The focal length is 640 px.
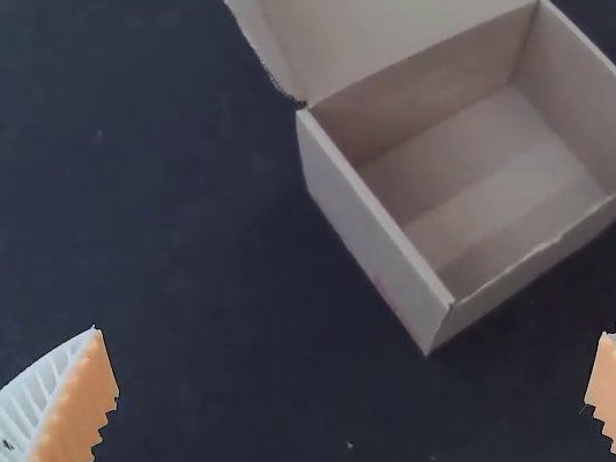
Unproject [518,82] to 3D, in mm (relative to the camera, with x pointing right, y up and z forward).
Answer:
(147, 106, 421)

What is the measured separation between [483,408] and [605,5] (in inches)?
14.28

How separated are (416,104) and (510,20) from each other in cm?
8.1

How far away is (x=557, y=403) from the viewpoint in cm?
33.6

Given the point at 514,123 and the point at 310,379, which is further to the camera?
the point at 514,123

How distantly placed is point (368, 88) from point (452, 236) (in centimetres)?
10.8

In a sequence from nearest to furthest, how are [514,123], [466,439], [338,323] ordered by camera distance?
[466,439] → [338,323] → [514,123]

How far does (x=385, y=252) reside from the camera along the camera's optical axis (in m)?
0.313

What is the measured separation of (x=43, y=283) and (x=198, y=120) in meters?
0.155

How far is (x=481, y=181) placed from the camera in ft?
1.305

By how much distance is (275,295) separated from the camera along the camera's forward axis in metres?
0.375

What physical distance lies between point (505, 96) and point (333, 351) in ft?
0.712

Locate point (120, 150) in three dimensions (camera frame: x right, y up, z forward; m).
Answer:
(-0.132, 0.056, 0.424)

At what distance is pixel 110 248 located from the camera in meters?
0.393

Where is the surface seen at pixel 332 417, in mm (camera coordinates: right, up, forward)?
(12, -103, 342)

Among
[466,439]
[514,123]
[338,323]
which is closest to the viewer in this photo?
[466,439]

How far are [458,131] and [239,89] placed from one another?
15.5 cm

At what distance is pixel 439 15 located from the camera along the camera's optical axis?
0.335 m

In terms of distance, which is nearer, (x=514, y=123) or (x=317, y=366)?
(x=317, y=366)

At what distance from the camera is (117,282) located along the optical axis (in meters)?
0.383

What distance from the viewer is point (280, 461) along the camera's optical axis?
1.093 ft

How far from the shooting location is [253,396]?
34.9 centimetres
